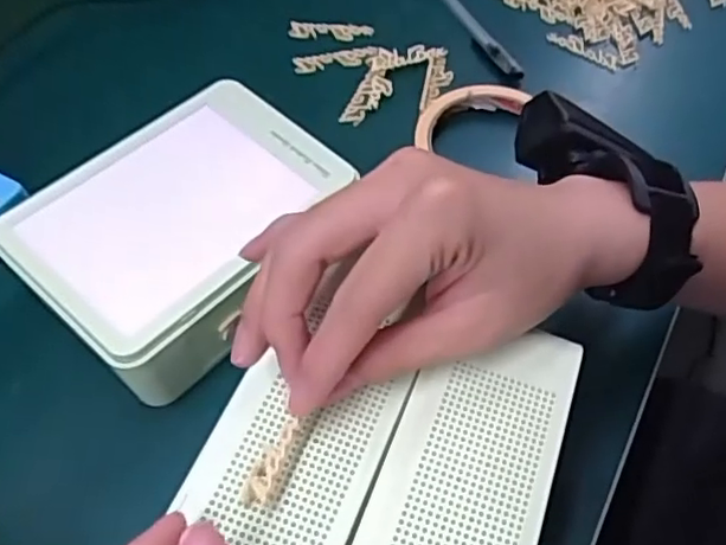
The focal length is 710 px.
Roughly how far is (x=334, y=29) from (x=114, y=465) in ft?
0.992

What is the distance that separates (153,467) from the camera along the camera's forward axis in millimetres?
357

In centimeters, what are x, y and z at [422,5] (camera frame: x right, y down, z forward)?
(4.4, -19.5, 50.5)

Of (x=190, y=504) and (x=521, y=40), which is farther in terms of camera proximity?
(x=521, y=40)

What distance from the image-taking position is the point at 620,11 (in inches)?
19.31

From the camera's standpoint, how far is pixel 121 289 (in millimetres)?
331

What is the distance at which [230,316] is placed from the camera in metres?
0.348

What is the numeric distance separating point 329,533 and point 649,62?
0.396 metres

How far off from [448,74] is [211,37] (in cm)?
16.0

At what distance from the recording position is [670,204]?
0.853 ft

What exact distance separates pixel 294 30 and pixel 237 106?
13.5 cm

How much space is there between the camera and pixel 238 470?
0.780ft

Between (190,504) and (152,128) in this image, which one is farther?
(152,128)

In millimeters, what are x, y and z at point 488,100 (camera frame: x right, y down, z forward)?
(81, -110, 441)

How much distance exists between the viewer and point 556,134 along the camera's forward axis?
293 mm

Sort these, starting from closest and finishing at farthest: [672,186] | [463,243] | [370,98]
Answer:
[463,243]
[672,186]
[370,98]

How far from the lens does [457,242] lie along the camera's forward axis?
21.1 cm

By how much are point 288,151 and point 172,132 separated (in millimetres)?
60

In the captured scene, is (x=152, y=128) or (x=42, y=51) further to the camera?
(x=42, y=51)

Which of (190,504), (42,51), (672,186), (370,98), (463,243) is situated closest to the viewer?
(463,243)

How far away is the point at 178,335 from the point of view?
325mm

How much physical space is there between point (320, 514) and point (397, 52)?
0.325 meters

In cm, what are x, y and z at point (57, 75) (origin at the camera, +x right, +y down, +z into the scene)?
(-19.6, -13.2, 50.3)
